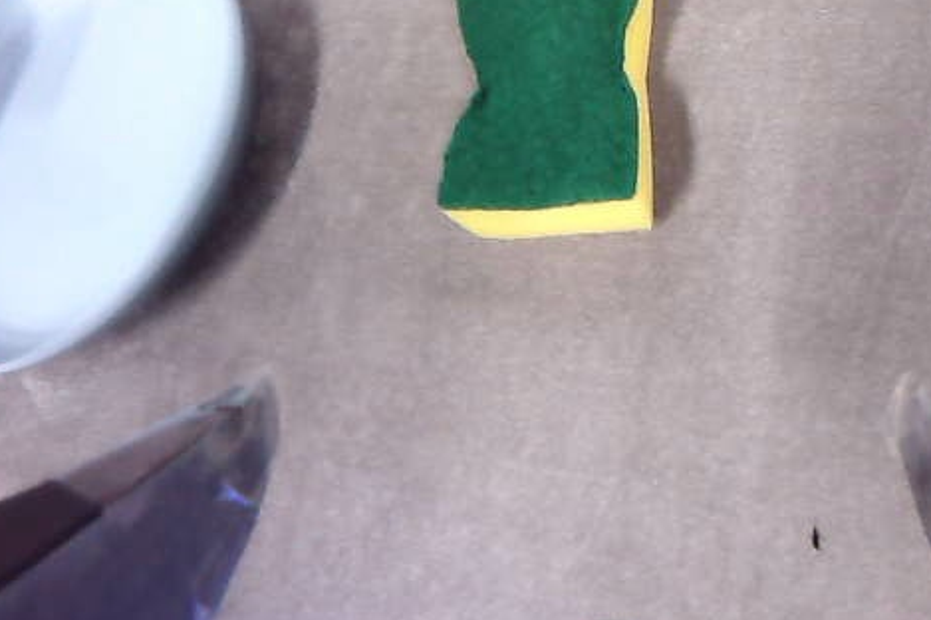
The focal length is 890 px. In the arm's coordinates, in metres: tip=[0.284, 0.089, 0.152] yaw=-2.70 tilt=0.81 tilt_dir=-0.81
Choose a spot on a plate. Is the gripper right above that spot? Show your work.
Plate: at (98, 42)
Spot straight below the gripper: (738, 495)
Offset right in the image ≈ -0.267 m
Offset up in the image ≈ 0.193 m
Image right, in the arm's axes = (cos(yaw), sin(yaw)) = (cos(-2.70), sin(-2.70)) = (-0.904, -0.427)
Image up, in the arm's axes = (-sin(yaw), cos(yaw)) = (0.427, -0.904)
Move = offset right * image right + offset up * image up = -0.267 * (-0.904, -0.427) + 0.193 * (0.427, -0.904) = (0.324, -0.060) m
Goal = tip + move = (0.284, 0.089) + (0.324, -0.060) = (0.608, 0.029) m
Distance to move = sqrt(0.324^2 + (-0.060)^2) = 0.330 m
Lined up (within 0.02 m)? 0.330 >= 0.02, so no
